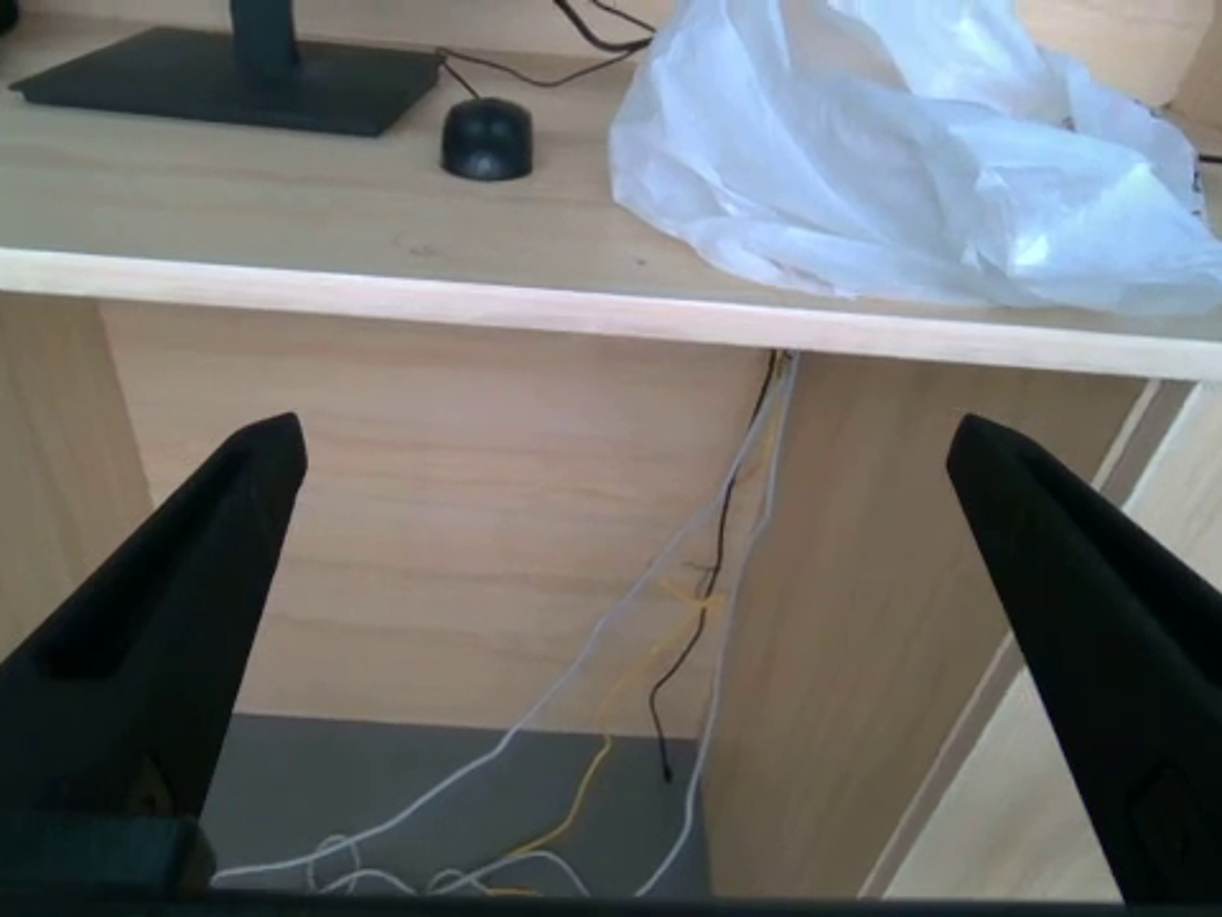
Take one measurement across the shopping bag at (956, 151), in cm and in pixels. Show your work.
Physical span ≈ 29.4 cm
Edges: (609, 134), (1196, 164)
Span in pixels = √((1196 - 609)² + (164 - 134)²) = 588 px
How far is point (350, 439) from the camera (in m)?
0.928
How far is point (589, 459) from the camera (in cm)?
92.9
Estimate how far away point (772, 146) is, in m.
0.342
